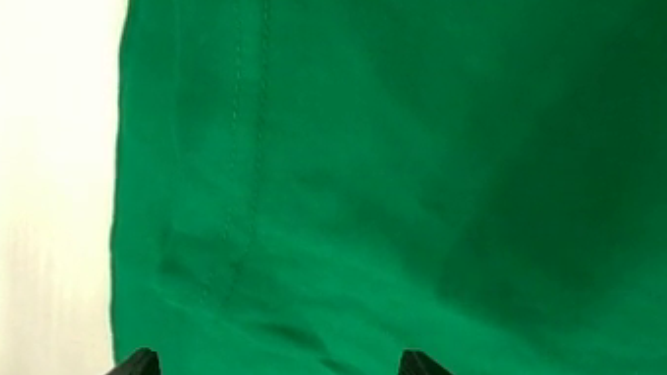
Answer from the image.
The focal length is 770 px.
Which way must you shift to be aligned with the green cloth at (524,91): left or right?
Answer:
Right
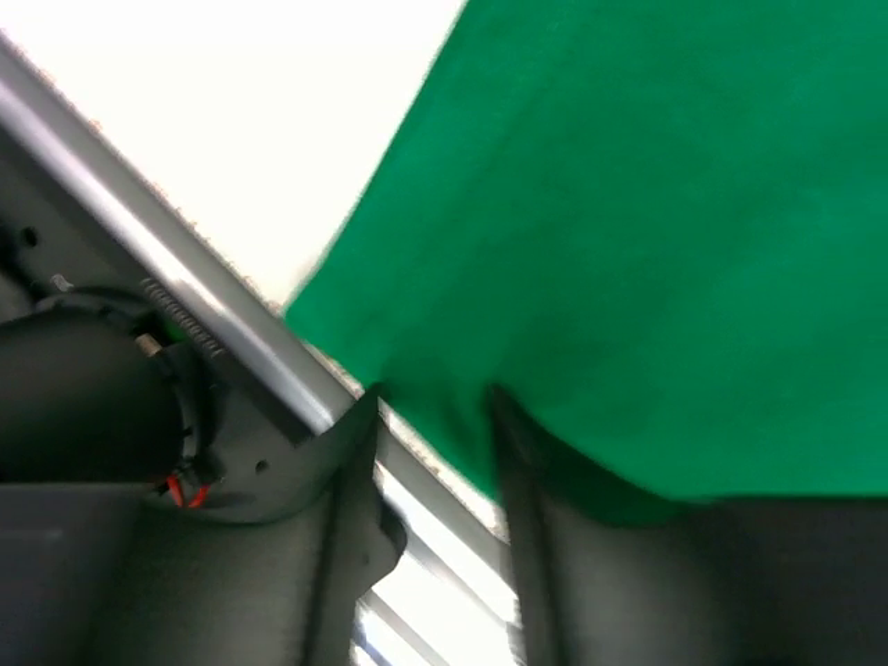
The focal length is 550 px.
Which way must you shift to be aligned with the green cloth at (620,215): left or right?
Answer:
Right
